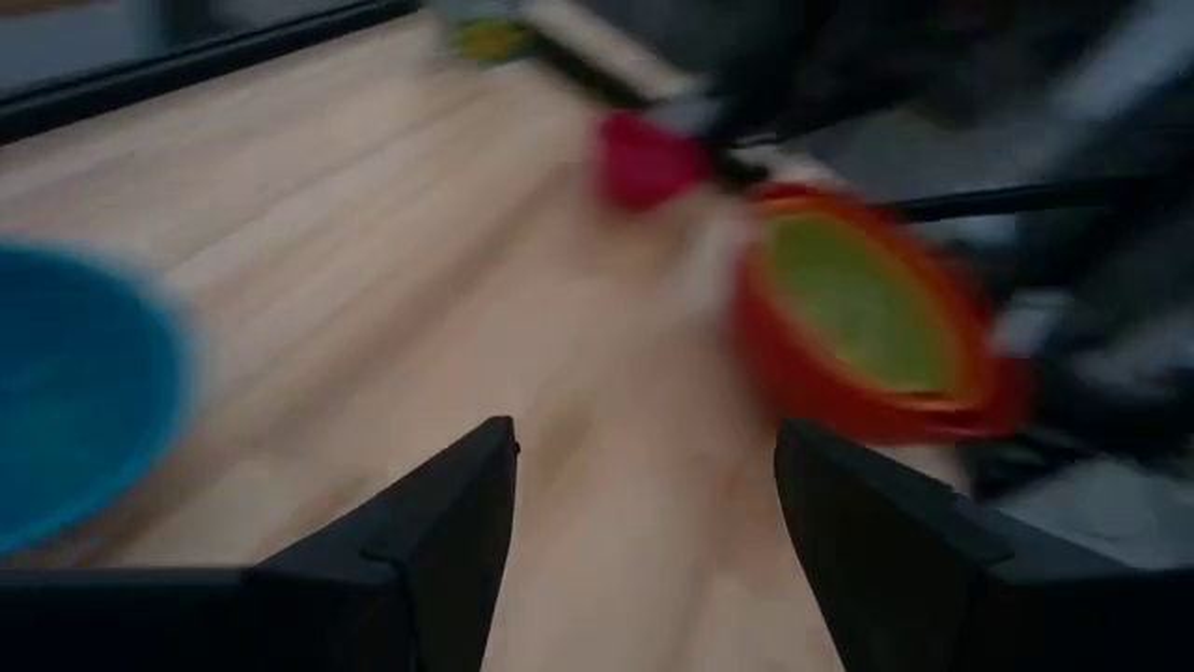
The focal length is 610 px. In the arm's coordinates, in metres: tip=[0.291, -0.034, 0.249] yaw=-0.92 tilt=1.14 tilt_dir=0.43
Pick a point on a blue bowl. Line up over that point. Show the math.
Blue bowl: pixel (75, 400)
Spot straight below the gripper: below the image
Offset right in the image ≈ -0.181 m
Offset up in the image ≈ 0.117 m
Image right, in the arm's axes = (cos(yaw), sin(yaw)) = (cos(-0.92), sin(-0.92)) = (0.606, -0.796)
Image up, in the arm's axes = (-sin(yaw), cos(yaw)) = (0.796, 0.606)
Move = offset right * image right + offset up * image up = -0.181 * (0.606, -0.796) + 0.117 * (0.796, 0.606) = (-0.017, 0.215) m
New position = tip + move = (0.291, -0.034) + (-0.017, 0.215) = (0.274, 0.181) m
Length of the move = sqrt((-0.017)^2 + 0.215^2) = 0.216 m
Lined up before moving (within 0.02 m)? 0.216 >= 0.02, so no
